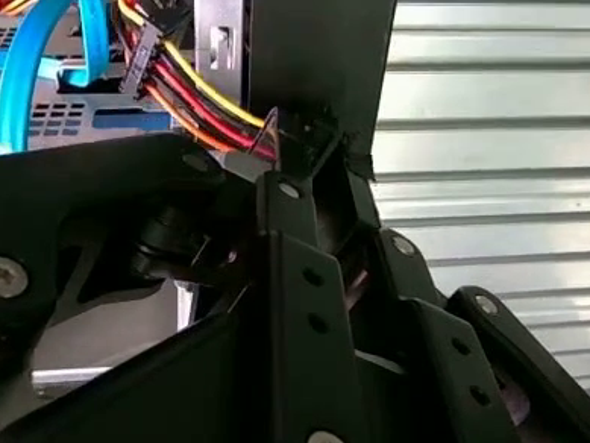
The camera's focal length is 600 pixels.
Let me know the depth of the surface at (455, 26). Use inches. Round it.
Its depth is about 13 inches.
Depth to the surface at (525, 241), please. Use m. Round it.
Around 0.46 metres.
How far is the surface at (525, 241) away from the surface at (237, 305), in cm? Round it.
Just about 41 centimetres.
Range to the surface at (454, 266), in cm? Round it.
It's 46 centimetres away.
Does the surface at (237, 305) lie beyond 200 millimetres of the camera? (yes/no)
No
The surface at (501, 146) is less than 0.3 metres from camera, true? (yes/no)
No
